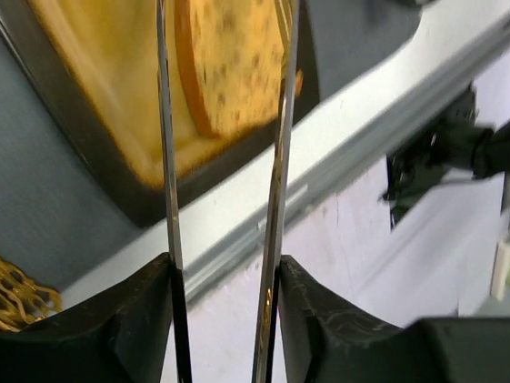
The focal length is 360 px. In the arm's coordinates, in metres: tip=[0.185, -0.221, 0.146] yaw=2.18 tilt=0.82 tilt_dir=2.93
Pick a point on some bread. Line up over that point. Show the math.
Bread: pixel (230, 49)
Where the gripper would land: (125, 198)
Error right in the picture ≈ 0.076 m
Error up in the picture ≈ 0.091 m
Picture right, in the arm's axes = (cos(yaw), sin(yaw)) = (cos(2.18), sin(2.18)) = (-0.572, 0.820)
Picture up, in the arm's axes = (-sin(yaw), cos(yaw)) = (-0.820, -0.572)
Move = error right · picture right + error up · picture up = 0.076 · (-0.572, 0.820) + 0.091 · (-0.820, -0.572) = (-0.118, 0.010) m
Target = tip + move = (0.185, -0.221) + (-0.118, 0.010) = (0.067, -0.211) m
Length of the move = √((-0.118)² + 0.010²) = 0.118 m
Lined up to begin with (within 0.02 m)? 0.118 ≥ 0.02, so no
